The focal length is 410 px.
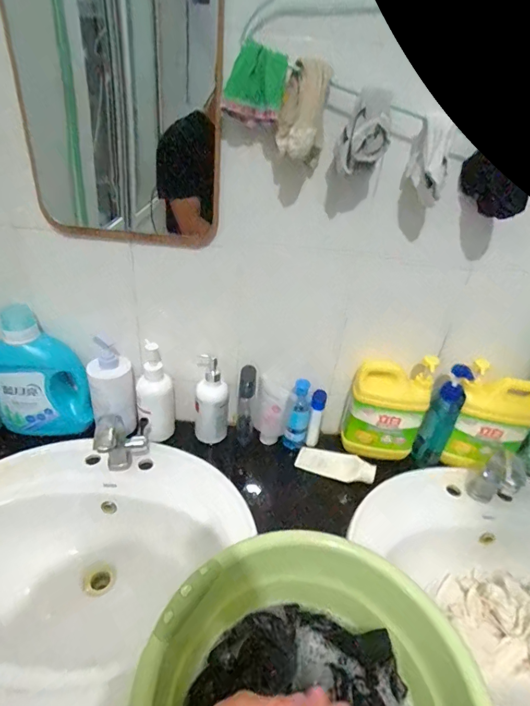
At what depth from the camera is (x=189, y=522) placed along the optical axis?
77.0cm

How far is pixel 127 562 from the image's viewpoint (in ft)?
2.458

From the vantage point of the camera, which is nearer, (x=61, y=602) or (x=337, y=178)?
(x=337, y=178)

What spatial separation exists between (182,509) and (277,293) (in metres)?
0.446

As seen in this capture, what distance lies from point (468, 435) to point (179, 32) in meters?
2.098

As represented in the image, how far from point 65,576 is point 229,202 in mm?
701

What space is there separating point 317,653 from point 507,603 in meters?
0.394

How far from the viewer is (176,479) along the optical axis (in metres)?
0.787

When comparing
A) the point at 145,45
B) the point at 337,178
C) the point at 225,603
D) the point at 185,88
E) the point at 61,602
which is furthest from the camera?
the point at 185,88

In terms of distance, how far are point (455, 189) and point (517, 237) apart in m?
0.142

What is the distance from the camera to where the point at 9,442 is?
2.771 ft

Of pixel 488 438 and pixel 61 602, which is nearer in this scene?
pixel 61 602

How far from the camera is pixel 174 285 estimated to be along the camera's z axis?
79.4 centimetres

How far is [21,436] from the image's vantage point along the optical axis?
0.852m

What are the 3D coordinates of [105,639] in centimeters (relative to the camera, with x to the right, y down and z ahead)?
(-27.4, 49.2, 70.0)

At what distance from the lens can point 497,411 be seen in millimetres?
774

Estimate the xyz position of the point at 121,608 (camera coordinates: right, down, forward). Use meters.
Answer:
(-0.254, 0.454, 0.725)

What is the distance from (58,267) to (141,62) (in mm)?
1134

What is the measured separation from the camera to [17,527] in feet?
2.269

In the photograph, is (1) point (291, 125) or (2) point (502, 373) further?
(2) point (502, 373)

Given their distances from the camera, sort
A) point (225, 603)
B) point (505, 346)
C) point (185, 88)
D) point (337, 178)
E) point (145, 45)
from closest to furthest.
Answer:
point (225, 603) < point (337, 178) < point (505, 346) < point (145, 45) < point (185, 88)

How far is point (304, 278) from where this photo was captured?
2.461 feet

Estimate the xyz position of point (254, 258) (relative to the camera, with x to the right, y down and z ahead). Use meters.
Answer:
(-0.018, -0.171, 0.738)
